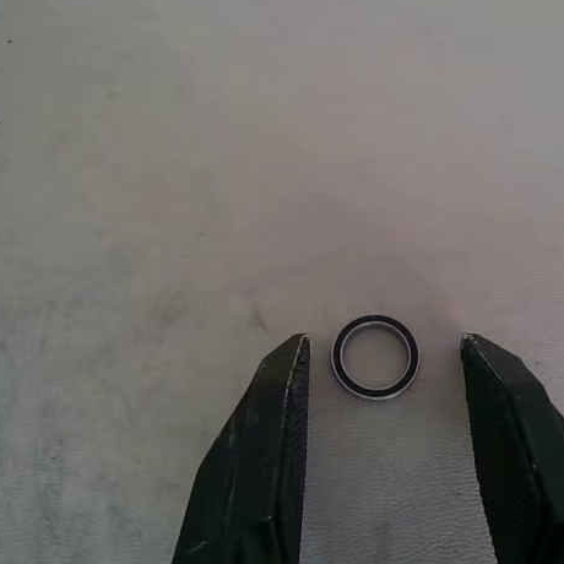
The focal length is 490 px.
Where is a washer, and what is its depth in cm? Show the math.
Position in the image: (374, 320)
Opposite edges: (345, 326), (405, 387)
Apparent size = sqrt((405 - 345)**2 + (387 - 326)**2) = 86 px
Physical size ~ 1.9 cm
Distance = focal length * physical size / apparent size = 490 * 1.9 / 86 = 10.8 cm
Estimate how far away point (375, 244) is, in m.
0.120
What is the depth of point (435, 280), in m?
0.116
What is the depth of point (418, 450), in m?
0.100
